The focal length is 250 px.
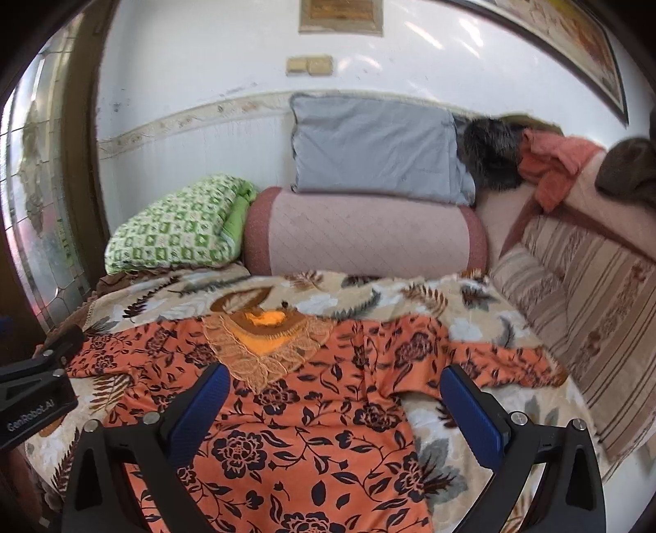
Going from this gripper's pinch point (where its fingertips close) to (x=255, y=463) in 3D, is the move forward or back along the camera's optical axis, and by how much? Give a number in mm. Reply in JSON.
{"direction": "forward", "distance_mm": 103}

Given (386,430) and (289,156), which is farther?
(289,156)

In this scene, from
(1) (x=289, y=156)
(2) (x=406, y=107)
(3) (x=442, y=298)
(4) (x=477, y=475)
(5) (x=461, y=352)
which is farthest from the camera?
(1) (x=289, y=156)

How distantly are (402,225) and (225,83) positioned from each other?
0.88m

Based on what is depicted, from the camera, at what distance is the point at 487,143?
0.68 meters

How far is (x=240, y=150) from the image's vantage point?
83.3 centimetres

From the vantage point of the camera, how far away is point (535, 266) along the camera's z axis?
57.2 centimetres

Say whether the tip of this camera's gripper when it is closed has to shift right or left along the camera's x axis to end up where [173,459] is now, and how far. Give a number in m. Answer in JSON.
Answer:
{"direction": "left", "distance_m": 0.054}

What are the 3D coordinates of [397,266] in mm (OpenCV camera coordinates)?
(189, -64, 727)

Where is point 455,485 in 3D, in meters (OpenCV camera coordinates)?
(0.158, 0.254, 0.221)

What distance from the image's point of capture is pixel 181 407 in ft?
0.25

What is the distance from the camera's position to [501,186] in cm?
72.9

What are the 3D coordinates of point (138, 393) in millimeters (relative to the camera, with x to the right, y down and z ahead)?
(-282, 152, 262)

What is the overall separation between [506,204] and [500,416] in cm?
91.8

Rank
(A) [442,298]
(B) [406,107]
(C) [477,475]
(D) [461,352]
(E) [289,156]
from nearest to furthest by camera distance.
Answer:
(C) [477,475] → (D) [461,352] → (A) [442,298] → (B) [406,107] → (E) [289,156]

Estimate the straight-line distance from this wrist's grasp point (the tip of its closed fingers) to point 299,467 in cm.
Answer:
20.5

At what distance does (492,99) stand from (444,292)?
0.91 m

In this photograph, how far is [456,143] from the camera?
0.71m

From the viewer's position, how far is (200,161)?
84.7 cm

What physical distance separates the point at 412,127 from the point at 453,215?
0.33m

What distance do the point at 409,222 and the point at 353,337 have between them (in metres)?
0.42

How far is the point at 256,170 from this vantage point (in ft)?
2.88

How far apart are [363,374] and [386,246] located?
1.410 ft

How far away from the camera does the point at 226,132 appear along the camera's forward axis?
0.79m

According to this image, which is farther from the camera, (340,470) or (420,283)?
(420,283)

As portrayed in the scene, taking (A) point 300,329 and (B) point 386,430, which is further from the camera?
(A) point 300,329

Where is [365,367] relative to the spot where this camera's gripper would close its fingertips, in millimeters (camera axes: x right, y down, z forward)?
(53, 94, 273)
